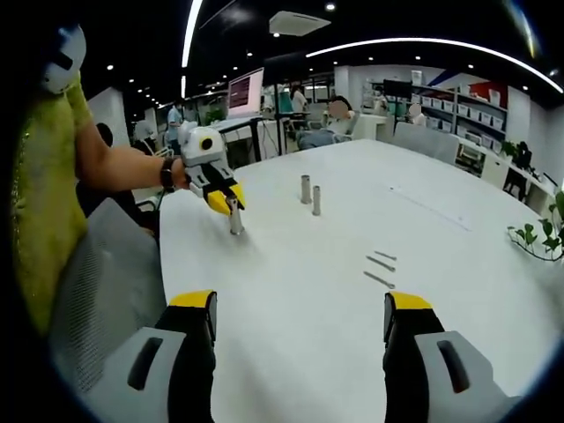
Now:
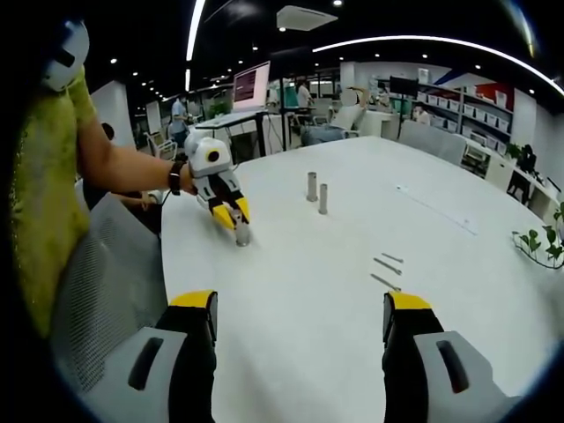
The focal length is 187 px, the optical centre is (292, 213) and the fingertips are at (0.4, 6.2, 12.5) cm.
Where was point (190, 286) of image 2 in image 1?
[189, 287]
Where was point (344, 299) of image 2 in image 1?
[338, 297]
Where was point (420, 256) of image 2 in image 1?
[415, 255]
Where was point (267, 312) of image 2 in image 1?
[264, 311]
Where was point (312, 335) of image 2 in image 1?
[308, 333]
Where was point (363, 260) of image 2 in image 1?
[356, 259]
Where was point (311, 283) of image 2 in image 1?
[306, 282]
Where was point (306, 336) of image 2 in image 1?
[302, 334]
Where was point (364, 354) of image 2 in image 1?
[362, 355]
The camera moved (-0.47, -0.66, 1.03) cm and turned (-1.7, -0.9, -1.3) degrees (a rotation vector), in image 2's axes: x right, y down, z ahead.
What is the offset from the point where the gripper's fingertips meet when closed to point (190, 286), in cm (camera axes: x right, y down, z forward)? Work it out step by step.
In image 1: (189, 287)
Lens distortion: too large to triangulate
Depth ≈ 24.0 cm
Right of the camera ≈ -15.6 cm
Down from the camera ≈ 11.3 cm
Offset = (right, down, depth) − fingertips = (-15.6, 11.3, 24.0) − (0.4, 6.2, 12.5) = (-16.0, 5.1, 11.5) cm
Between the fingers? no
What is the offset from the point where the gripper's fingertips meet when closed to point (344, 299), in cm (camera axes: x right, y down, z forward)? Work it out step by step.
In image 1: (338, 297)
Lens distortion: small
Corrected for the turn = (338, 297) rotated by (1.7, 0.9, 1.3) degrees = (339, 292)
Disparity in y = 292 − 299 = -7 px, too small to triangulate
Depth ≈ 22.0 cm
Right of the camera ≈ 6.7 cm
Down from the camera ≈ 11.2 cm
Offset = (right, down, depth) − fingertips = (6.7, 11.2, 22.0) − (0.4, 6.2, 12.5) = (6.3, 5.0, 9.5) cm
Between the fingers? no
